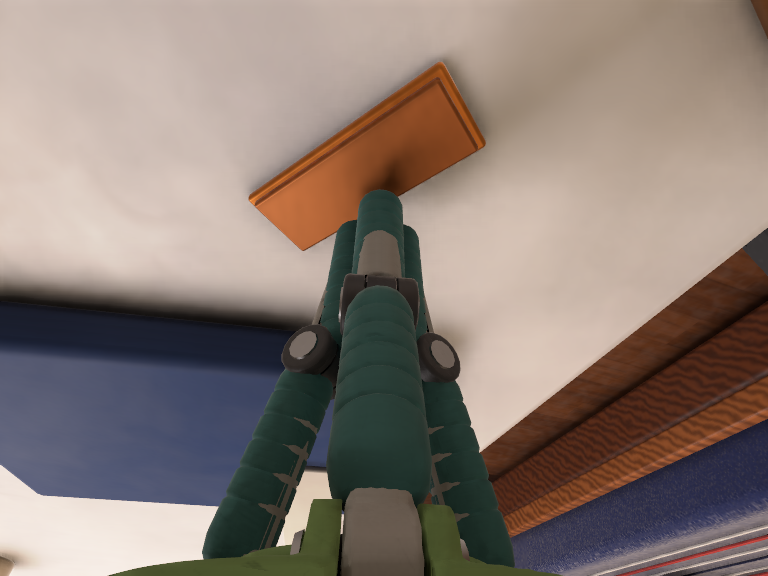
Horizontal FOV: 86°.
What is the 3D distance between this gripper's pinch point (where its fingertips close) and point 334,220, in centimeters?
2.7

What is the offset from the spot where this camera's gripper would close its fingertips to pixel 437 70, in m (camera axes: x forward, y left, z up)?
(-0.013, -0.017, 0.048)

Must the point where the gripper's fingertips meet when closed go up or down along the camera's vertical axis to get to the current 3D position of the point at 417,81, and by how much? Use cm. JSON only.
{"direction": "up", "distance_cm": 4.6}

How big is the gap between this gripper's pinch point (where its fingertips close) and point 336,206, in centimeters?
2.6

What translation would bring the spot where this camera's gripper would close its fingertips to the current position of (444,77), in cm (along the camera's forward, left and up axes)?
(-1.2, -1.9, 4.7)

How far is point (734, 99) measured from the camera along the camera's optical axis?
0.125m

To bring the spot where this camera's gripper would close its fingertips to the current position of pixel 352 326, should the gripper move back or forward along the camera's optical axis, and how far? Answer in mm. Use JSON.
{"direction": "back", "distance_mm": 56}

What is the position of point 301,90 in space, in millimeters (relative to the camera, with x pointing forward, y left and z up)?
(125, 25, 60)

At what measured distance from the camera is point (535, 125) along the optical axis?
0.132 m

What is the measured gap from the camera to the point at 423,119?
0.123 metres

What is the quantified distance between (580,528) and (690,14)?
1920 millimetres

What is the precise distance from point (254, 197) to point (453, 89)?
0.076 m

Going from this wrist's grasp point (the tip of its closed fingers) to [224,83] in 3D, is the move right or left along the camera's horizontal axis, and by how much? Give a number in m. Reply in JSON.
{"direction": "left", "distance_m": 0.046}

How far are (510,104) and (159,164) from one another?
0.388 ft

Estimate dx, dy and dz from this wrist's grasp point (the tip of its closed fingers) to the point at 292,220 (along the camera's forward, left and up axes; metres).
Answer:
(0.020, 0.031, 0.011)

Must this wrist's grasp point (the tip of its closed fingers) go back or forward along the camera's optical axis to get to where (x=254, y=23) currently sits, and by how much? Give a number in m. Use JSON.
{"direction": "back", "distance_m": 0.017}

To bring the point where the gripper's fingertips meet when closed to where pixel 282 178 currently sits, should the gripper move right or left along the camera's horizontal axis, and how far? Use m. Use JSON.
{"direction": "left", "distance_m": 0.033}

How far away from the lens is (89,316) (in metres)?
0.189

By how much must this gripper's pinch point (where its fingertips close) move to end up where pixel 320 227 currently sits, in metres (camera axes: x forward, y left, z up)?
(0.022, 0.021, 0.009)

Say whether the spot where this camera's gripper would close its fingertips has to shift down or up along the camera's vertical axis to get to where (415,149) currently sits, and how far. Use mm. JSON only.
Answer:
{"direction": "up", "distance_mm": 30}
